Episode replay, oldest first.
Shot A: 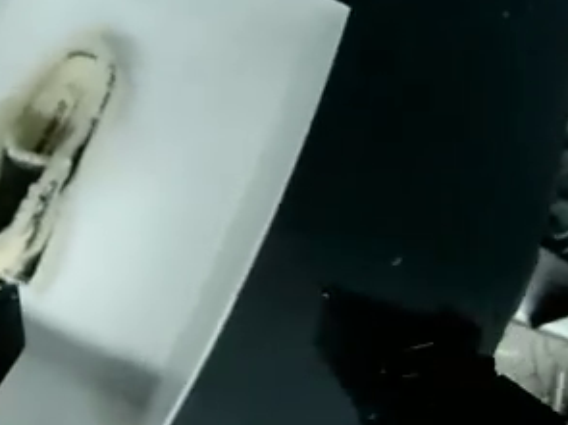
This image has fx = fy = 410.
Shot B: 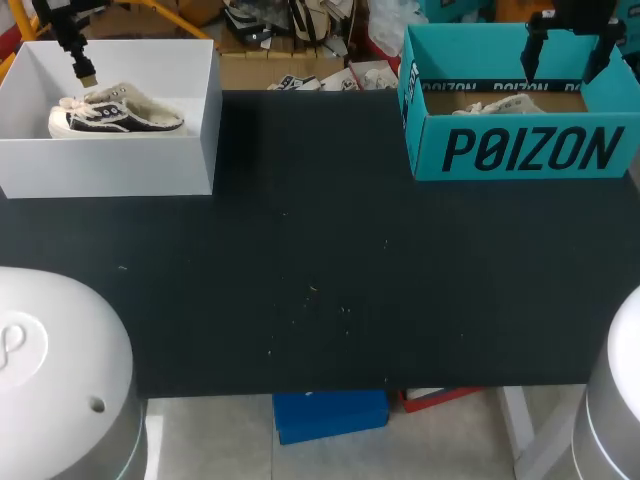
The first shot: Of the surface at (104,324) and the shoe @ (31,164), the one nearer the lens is the shoe @ (31,164).
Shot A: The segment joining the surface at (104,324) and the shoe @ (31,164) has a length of 174 mm.
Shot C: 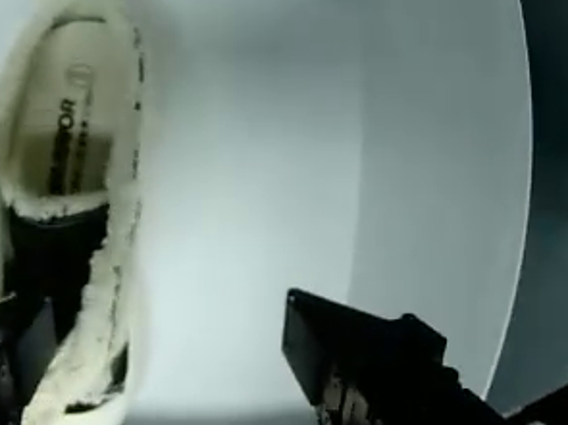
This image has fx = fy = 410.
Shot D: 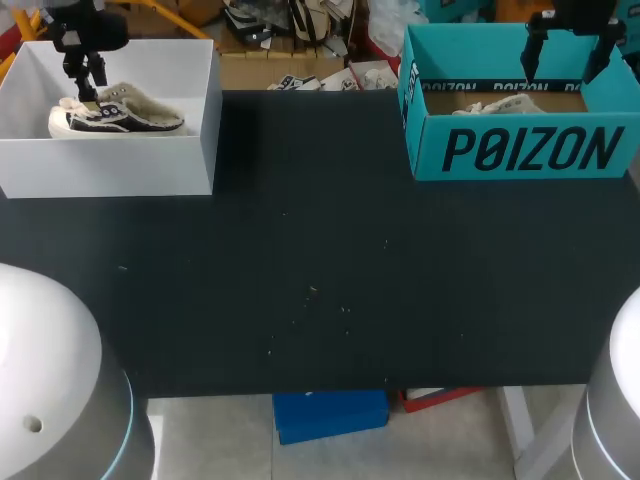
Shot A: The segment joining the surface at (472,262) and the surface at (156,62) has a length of 393 mm.
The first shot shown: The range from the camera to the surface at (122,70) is 321 mm.
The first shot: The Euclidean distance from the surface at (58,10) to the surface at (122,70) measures 90 mm.
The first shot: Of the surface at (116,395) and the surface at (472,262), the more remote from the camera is the surface at (472,262).
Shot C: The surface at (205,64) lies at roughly 223 mm from the camera.
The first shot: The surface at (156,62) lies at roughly 327 mm from the camera.
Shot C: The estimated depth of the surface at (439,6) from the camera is 164 mm.
